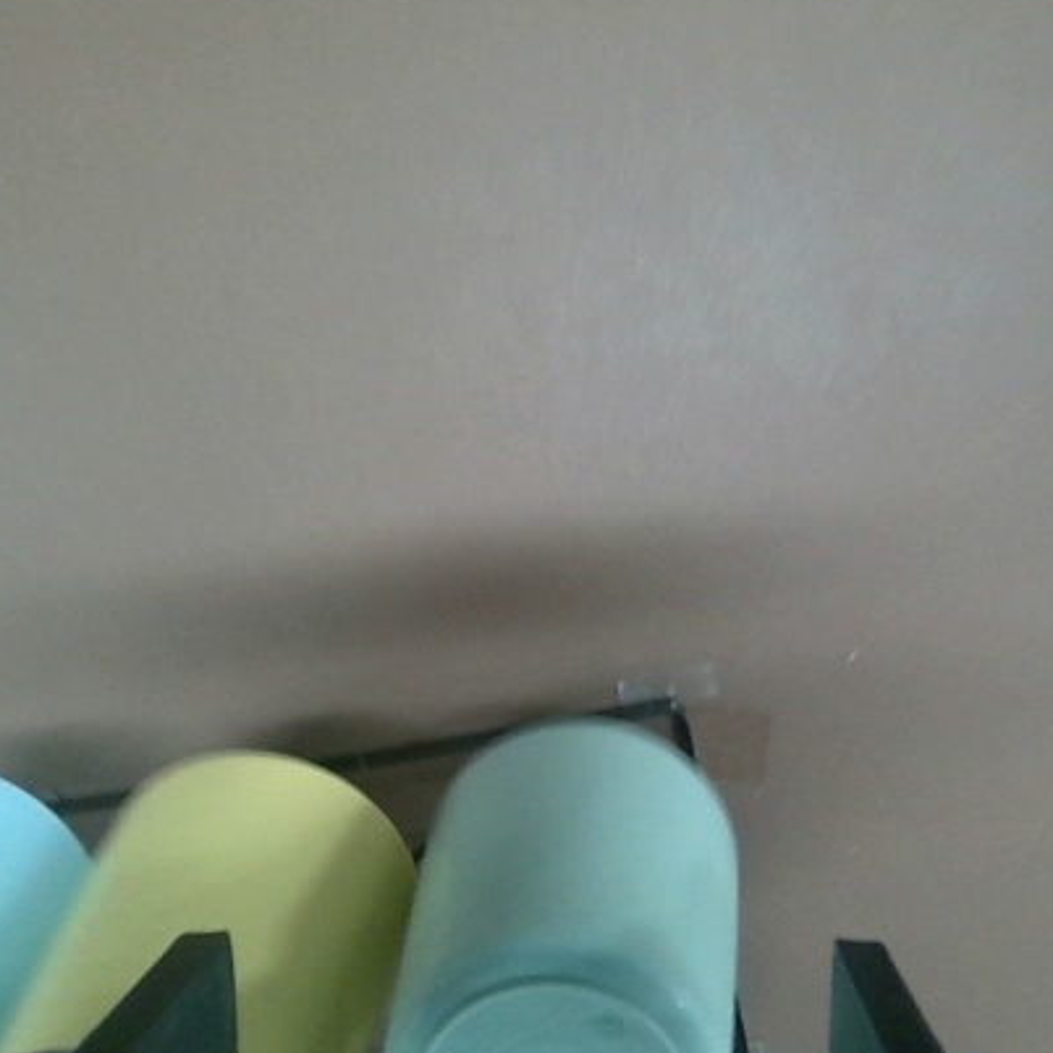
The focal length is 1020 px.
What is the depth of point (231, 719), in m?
0.318
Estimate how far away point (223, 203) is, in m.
0.294
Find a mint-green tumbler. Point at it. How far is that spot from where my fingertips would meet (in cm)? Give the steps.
Where the fingertips would meet: at (542, 962), depth: about 16.4 cm
Mint-green tumbler: at (559, 1033), depth: about 17.3 cm
Forward = object depth - fingertip depth = 17.3 - 16.4 = 0.9 cm
Right of the fingertips: about 0.2 cm
Down from the fingertips: about 1.6 cm
Total distance = sqrt(forward^2 + right^2 + down^2) = sqrt(0.9^2 + 0.2^2 + 1.6^2) = 1.8 cm
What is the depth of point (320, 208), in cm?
29.4
